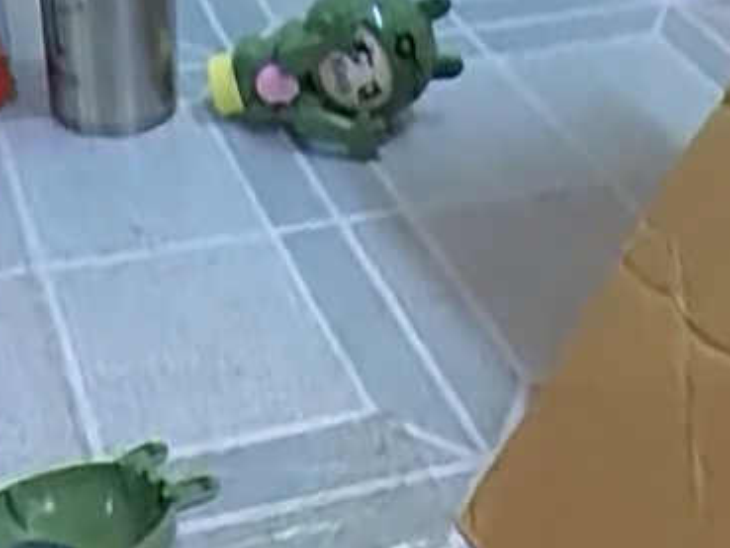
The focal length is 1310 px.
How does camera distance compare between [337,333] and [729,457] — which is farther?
[337,333]

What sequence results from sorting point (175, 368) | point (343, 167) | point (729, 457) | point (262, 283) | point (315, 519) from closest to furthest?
point (729, 457), point (315, 519), point (175, 368), point (262, 283), point (343, 167)

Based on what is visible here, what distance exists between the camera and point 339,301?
0.481 m

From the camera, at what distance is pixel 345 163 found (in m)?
0.571

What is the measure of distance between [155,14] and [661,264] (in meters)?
0.299

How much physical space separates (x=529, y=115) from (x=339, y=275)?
142mm

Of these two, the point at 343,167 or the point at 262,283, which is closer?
the point at 262,283

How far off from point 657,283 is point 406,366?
4.46 inches

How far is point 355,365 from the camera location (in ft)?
1.468

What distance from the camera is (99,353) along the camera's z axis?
1.466ft

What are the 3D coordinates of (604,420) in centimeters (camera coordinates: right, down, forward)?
(6.6, 4.1, 36.5)

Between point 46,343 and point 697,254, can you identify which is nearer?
point 697,254

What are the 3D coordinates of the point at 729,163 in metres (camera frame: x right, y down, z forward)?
(0.095, -0.029, 0.347)

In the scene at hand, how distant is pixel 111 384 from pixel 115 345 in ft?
0.052

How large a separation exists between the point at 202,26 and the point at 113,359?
0.238 meters

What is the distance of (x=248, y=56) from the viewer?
0.575m

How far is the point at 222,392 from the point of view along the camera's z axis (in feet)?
1.425

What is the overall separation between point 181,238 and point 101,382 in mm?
98

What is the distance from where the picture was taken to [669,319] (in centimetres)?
35.2

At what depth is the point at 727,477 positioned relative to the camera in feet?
1.076

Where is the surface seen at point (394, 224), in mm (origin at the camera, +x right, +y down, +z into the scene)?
(12, -20, 533)

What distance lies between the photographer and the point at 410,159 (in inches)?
22.62

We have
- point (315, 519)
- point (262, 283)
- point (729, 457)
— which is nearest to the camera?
point (729, 457)
